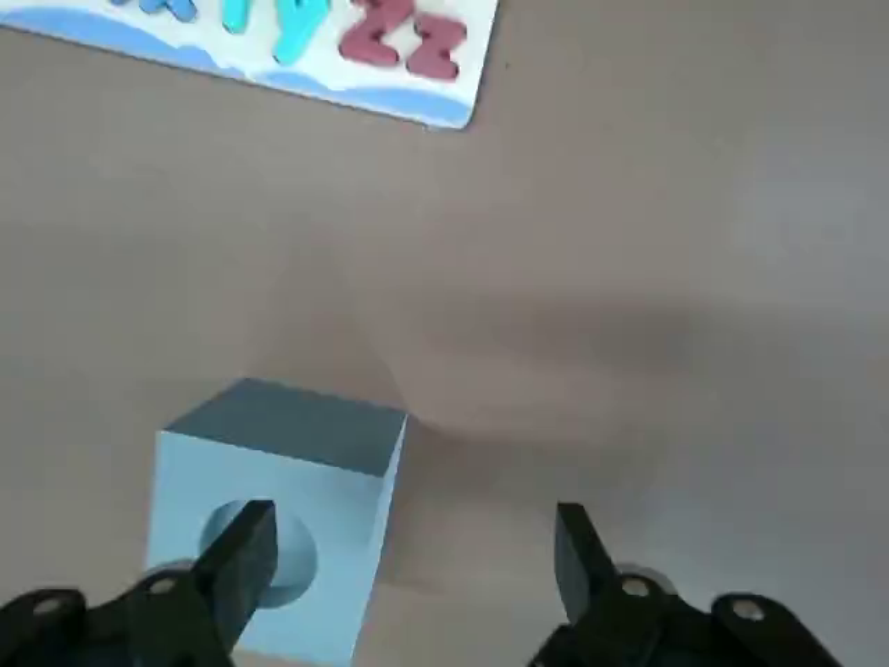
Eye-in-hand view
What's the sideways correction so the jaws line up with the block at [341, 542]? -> Approximately 3.5 centimetres left.
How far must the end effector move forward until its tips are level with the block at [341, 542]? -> 5.4 centimetres in the pointing direction.
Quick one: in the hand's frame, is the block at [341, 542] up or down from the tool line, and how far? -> Move 3.7 centimetres down.
